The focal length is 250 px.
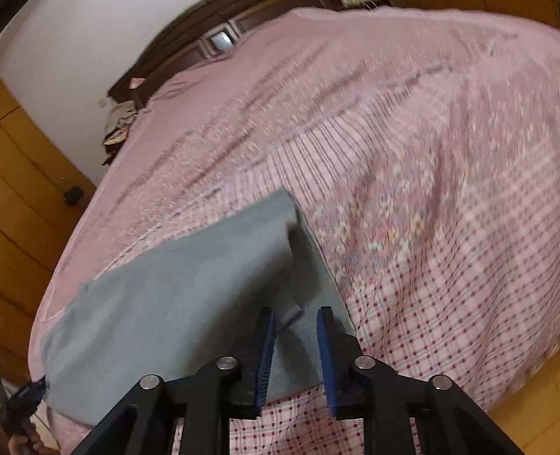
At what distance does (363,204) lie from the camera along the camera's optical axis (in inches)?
6.30

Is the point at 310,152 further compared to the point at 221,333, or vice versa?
the point at 310,152

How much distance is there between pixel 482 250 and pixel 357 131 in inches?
5.43

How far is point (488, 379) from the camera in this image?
69mm

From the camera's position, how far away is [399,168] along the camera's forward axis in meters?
0.161

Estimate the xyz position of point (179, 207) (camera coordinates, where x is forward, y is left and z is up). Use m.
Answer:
(0.275, 0.115, 0.024)

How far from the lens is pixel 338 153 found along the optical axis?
193 mm

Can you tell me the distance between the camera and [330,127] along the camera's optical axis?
21.8cm

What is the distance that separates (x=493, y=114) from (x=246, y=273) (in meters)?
0.223

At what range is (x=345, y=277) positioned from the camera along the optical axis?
13.9 centimetres

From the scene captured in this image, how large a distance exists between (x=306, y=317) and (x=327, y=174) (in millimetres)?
106

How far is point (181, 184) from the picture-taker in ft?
1.012

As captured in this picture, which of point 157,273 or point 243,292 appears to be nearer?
point 243,292

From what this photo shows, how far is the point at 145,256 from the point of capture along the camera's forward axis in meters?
0.242

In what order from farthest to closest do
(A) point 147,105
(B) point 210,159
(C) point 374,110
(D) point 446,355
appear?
(A) point 147,105 → (B) point 210,159 → (C) point 374,110 → (D) point 446,355

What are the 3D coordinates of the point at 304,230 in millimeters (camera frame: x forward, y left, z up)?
(163, -15, -2)

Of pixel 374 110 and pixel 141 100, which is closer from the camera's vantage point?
pixel 374 110

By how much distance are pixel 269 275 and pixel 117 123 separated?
2265mm

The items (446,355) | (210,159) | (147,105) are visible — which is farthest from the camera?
(147,105)

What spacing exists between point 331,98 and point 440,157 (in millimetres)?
154

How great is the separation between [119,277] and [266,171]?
0.204m

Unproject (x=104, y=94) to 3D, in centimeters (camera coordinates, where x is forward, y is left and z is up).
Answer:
(169.0, 163.2, 126.5)

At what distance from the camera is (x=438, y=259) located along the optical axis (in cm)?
11.5
